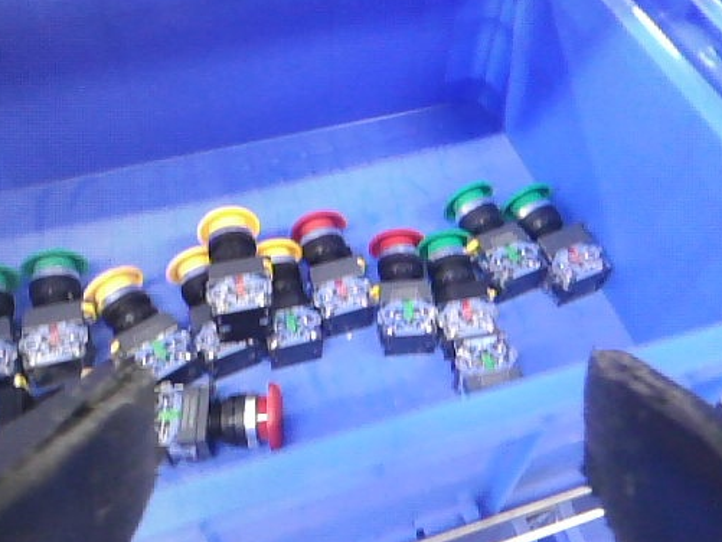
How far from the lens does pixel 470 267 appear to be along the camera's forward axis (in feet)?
1.471

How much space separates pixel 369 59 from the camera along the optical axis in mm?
502

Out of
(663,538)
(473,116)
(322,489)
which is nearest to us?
(663,538)

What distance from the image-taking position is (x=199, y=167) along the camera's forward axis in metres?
0.518

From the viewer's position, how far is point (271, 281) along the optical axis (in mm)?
435

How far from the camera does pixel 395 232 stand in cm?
45.4

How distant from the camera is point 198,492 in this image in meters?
0.232

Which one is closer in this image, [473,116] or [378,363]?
[378,363]

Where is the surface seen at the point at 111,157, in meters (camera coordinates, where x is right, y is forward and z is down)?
(-0.175, 0.499, -0.080)

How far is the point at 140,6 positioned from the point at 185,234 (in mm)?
150

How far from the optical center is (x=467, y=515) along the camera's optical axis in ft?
1.250

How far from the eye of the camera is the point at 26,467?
7.8 cm

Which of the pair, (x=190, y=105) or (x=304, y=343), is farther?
(x=190, y=105)

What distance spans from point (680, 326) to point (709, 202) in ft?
0.268

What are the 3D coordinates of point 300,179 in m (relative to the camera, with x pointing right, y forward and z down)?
(-0.044, 0.519, -0.067)

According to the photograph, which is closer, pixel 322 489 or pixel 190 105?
pixel 322 489

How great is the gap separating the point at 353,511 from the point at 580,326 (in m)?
0.212

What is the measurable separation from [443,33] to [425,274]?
0.591 ft

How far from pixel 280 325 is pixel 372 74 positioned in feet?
0.683

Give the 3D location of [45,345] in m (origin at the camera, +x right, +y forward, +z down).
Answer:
(-0.176, 0.401, 0.041)

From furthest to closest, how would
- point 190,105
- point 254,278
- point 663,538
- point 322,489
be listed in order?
1. point 190,105
2. point 254,278
3. point 322,489
4. point 663,538

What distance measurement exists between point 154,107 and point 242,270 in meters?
0.148

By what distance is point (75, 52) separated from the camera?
42.3 cm
